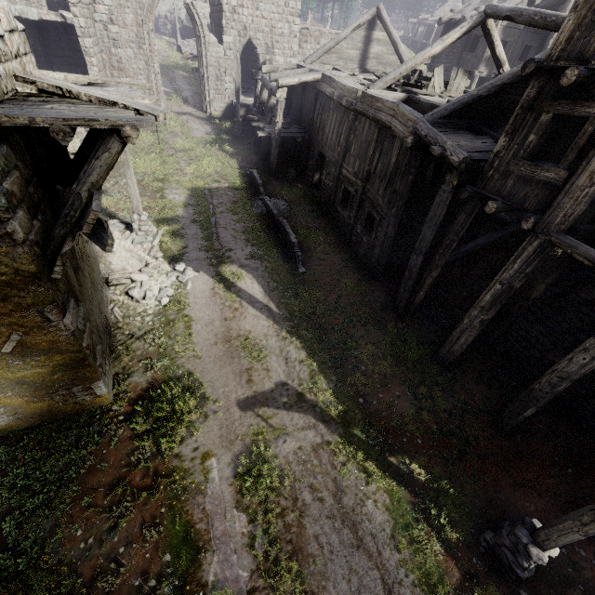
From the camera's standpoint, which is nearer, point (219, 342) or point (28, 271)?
point (28, 271)

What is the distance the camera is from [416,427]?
819 centimetres

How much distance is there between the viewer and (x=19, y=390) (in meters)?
6.38

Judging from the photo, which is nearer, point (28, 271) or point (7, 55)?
point (28, 271)

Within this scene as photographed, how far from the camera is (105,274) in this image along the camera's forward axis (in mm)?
9758

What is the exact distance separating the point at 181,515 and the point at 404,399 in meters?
6.44

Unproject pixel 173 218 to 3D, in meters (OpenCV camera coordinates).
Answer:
(-5.81, -3.72, 13.92)

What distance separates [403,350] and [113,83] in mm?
11544

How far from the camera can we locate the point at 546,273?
883 centimetres

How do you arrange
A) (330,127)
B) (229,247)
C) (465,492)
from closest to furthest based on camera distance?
(465,492), (229,247), (330,127)

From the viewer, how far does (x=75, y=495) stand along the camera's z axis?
634 cm

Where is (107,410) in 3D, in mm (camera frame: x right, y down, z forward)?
(-4888, 2904, 7648)

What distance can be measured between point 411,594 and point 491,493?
10.4 ft

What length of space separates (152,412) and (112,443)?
41.1 inches

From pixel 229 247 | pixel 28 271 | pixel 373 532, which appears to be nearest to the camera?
pixel 28 271

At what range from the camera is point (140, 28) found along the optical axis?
20625 millimetres

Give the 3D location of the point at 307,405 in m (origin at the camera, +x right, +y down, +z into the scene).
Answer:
(0.27, 3.00, 8.23)

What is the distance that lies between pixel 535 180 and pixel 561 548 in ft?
27.3

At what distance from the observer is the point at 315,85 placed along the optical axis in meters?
16.2

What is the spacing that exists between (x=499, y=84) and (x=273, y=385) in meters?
11.7

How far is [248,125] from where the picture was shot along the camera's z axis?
24703 mm

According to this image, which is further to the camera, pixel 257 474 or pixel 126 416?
pixel 126 416

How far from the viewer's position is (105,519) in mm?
6125
